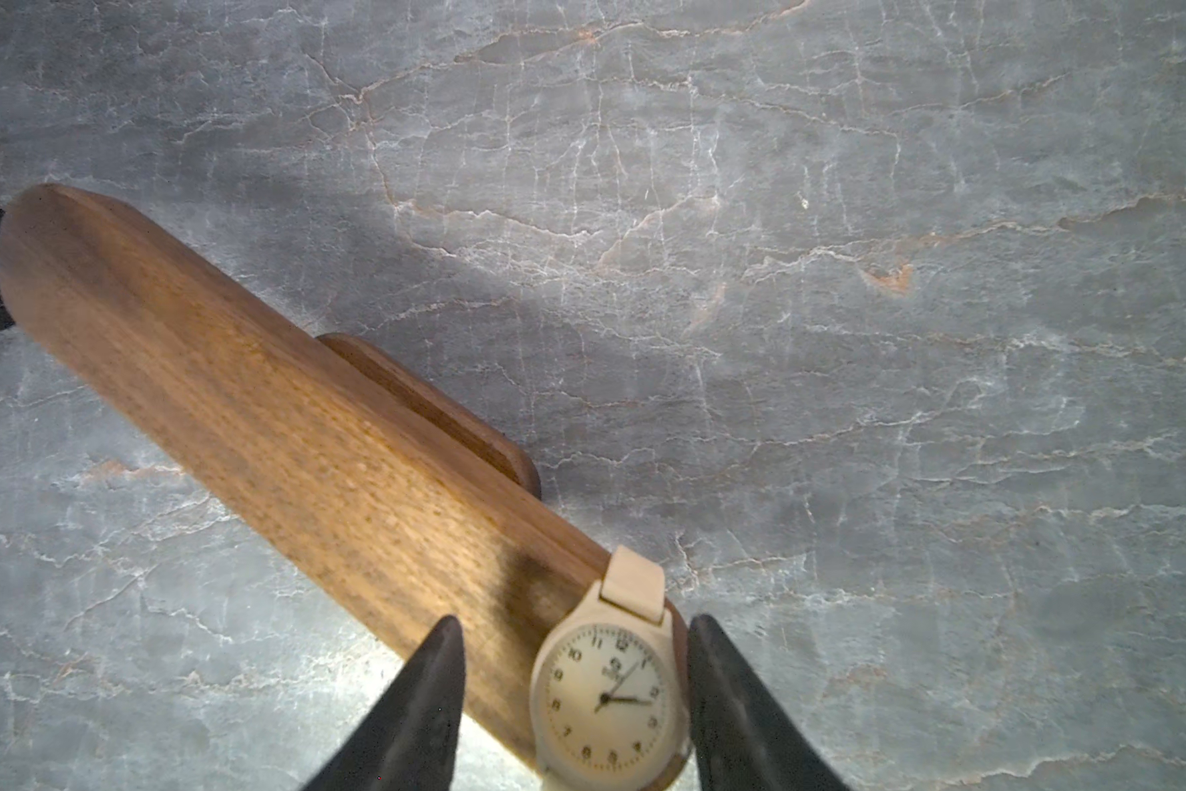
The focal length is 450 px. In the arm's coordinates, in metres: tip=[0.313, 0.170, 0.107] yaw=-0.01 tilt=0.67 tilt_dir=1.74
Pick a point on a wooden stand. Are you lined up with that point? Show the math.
Wooden stand: pixel (259, 415)
Where the gripper would land if it went straight down: (574, 646)
Offset right in the image ≈ -0.086 m
Offset up in the image ≈ 0.047 m
Image right, in the arm's axes = (cos(yaw), sin(yaw)) = (cos(-0.01), sin(-0.01)) = (1.000, -0.010)
Image up, in the arm's axes = (-sin(yaw), cos(yaw)) = (0.010, 1.000)
Move = offset right × image right + offset up × image up = -0.086 × (1.000, -0.010) + 0.047 × (0.010, 1.000) = (-0.086, 0.048) m
New position = tip + move = (0.313, 0.170) + (-0.086, 0.048) = (0.227, 0.218) m
Distance to move = √((-0.086)² + 0.048²) = 0.098 m
Lined up (within 0.02 m)? 0.098 ≥ 0.02, so no
